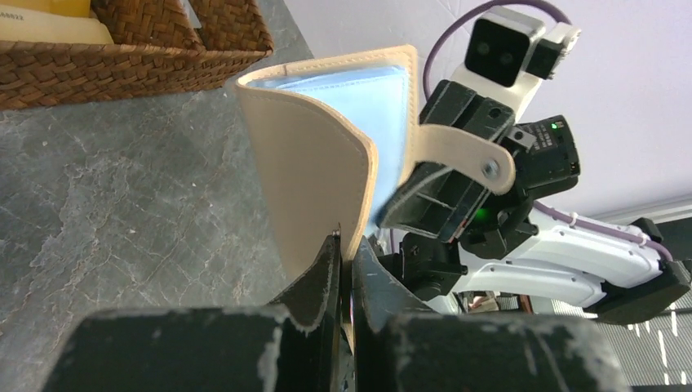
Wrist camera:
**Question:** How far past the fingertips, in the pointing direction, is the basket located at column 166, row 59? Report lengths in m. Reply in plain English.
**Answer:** Moving straight along its axis, the tool tip reaches the level of the basket located at column 166, row 59 after 0.144 m.

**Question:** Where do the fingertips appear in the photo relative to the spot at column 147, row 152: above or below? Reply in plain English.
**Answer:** The fingertips appear below the spot at column 147, row 152 in the photo.

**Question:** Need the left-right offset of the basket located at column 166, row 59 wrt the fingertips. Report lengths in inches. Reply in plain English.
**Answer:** Laterally, the basket located at column 166, row 59 lies away from the gripper tips by 4.8 in left.

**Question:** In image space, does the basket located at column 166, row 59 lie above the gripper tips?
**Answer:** Yes.

